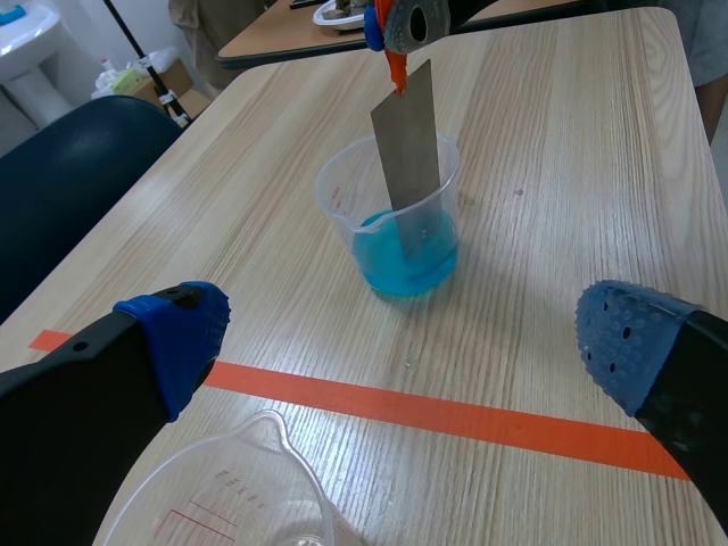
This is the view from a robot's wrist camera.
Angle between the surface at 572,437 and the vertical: 89°
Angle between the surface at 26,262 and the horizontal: 70°
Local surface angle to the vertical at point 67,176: 35°
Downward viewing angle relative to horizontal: 45°
